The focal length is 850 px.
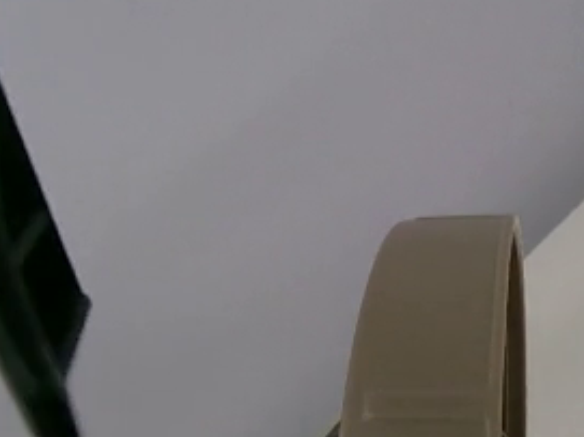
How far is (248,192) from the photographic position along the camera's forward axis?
0.80 metres

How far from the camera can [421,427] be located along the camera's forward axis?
0.10 meters

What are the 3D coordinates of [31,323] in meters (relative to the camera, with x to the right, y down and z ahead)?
(-0.044, 0.019, 0.154)

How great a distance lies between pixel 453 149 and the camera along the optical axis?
828mm

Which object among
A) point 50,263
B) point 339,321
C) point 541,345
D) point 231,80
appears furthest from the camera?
point 339,321

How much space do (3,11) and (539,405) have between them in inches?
20.78

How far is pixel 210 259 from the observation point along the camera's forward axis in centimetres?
80.6

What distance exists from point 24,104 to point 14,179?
584mm

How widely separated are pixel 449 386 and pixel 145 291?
2.360 ft

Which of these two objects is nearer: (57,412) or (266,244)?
(57,412)

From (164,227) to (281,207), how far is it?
10.6 centimetres

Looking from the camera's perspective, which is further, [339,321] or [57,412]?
[339,321]

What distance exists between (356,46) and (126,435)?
42.5cm

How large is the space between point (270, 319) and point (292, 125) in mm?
185

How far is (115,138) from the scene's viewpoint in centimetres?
77.5

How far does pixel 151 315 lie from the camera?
2.648 feet

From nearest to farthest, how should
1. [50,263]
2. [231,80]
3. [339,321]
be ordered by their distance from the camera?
[50,263] → [231,80] → [339,321]

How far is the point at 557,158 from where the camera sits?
2.788 feet

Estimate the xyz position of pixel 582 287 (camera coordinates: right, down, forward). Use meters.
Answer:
(0.241, 0.056, 0.676)

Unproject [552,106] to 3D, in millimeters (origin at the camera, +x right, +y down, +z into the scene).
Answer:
(262, -114, 839)

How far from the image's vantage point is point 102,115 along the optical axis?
30.28 inches

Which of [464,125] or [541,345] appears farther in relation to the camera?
[464,125]

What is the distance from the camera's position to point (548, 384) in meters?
0.61
